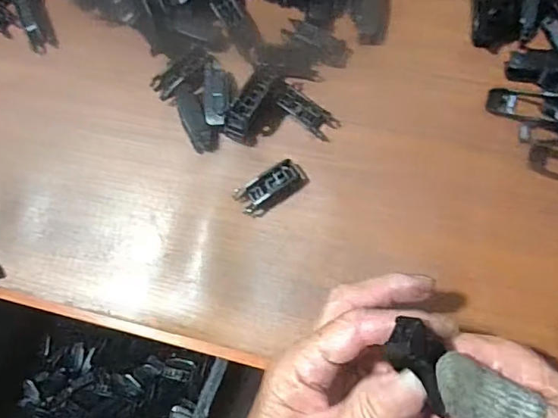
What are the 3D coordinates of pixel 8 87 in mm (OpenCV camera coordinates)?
(-218, -98, 394)

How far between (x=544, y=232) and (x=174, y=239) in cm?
25.8

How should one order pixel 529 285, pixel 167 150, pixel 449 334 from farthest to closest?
1. pixel 167 150
2. pixel 529 285
3. pixel 449 334

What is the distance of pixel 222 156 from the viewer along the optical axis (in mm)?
365

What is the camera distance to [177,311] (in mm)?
346

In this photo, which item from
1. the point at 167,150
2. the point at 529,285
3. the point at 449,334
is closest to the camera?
the point at 449,334

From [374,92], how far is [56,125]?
0.810 ft

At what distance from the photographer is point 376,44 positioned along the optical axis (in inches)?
14.49

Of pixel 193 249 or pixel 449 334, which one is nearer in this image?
pixel 449 334

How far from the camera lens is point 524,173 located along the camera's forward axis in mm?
342

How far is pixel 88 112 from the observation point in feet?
1.26

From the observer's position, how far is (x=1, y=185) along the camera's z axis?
0.38m

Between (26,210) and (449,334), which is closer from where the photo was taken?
(449,334)

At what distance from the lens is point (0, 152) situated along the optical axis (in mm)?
383

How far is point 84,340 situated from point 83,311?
0.62 m

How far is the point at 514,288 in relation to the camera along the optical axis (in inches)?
13.08

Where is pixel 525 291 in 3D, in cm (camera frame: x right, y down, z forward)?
(16.6, 5.5, 33.1)

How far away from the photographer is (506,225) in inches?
13.41

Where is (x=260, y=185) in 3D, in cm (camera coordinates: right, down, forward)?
(-1.3, -1.7, 34.6)

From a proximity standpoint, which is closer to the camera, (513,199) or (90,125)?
(513,199)

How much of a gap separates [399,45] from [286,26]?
85mm

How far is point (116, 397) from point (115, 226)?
651mm

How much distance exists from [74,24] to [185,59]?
0.11 metres
